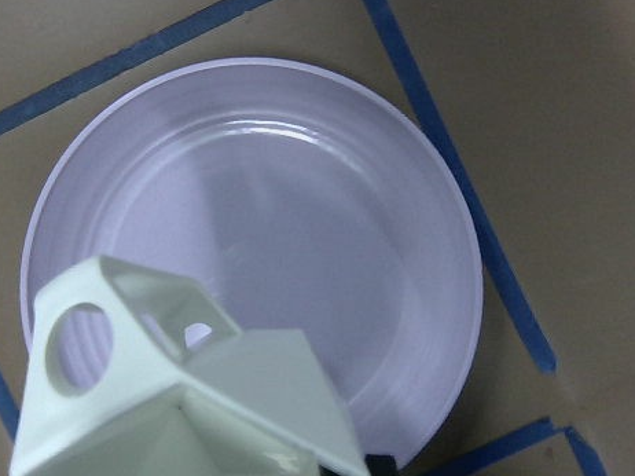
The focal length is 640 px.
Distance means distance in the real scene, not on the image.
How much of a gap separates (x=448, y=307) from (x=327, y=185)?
7.8cm

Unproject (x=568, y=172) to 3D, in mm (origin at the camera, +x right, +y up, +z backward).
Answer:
(116, 30, -295)

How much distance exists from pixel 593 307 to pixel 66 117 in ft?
0.85

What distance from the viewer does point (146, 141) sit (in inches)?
11.37

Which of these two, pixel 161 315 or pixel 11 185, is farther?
pixel 11 185

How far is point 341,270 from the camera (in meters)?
0.30

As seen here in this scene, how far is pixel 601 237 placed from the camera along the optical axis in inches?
11.63

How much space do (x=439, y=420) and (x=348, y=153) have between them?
0.413ft

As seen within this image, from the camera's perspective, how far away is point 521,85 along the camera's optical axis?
0.964 feet

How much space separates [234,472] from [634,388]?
204 mm

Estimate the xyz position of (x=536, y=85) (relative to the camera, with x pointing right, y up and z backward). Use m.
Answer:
(0.101, 0.070, -0.294)

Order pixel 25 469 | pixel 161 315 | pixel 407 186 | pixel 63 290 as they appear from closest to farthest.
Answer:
pixel 25 469
pixel 63 290
pixel 161 315
pixel 407 186

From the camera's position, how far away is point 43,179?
0.30 m

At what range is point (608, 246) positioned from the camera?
295 millimetres

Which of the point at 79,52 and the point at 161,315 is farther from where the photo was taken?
the point at 79,52

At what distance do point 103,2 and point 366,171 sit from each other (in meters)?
0.14

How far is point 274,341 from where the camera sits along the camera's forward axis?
19.4 centimetres

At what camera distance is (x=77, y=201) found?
0.944ft

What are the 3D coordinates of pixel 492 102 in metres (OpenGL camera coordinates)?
(0.081, 0.062, -0.294)

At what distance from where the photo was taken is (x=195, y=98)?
0.29 m

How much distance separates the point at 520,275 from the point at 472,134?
0.07 m

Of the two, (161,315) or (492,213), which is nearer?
(161,315)

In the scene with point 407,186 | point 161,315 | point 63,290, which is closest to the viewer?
point 63,290
